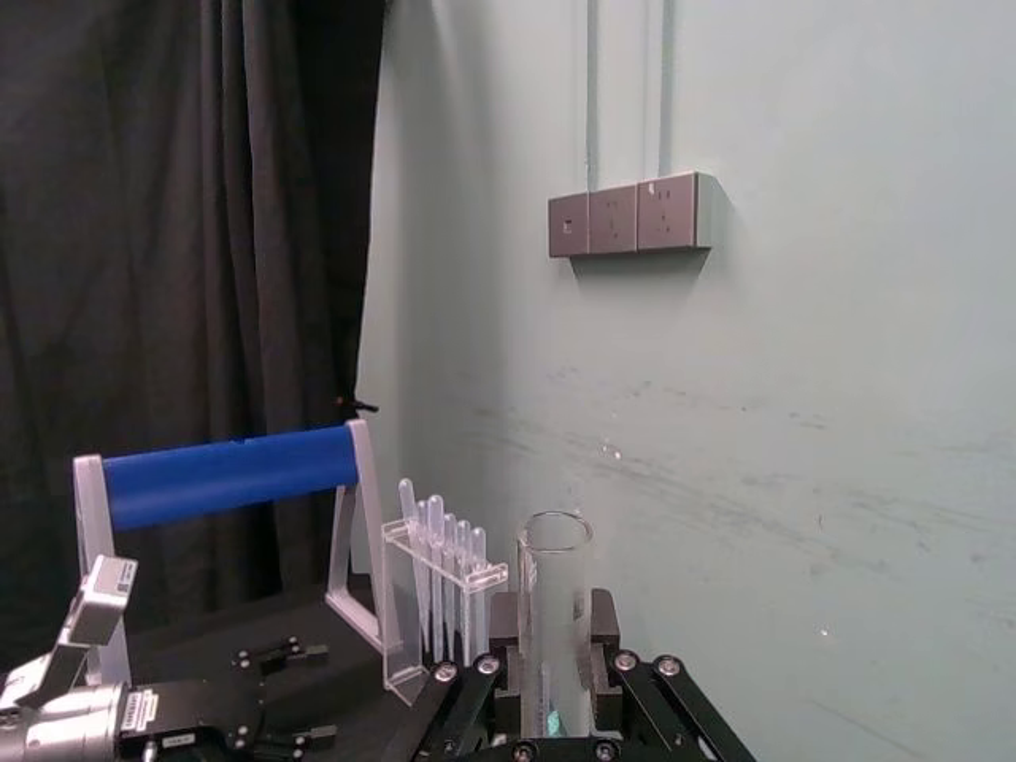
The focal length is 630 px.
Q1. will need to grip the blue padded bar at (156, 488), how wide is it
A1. 6.9 centimeters.

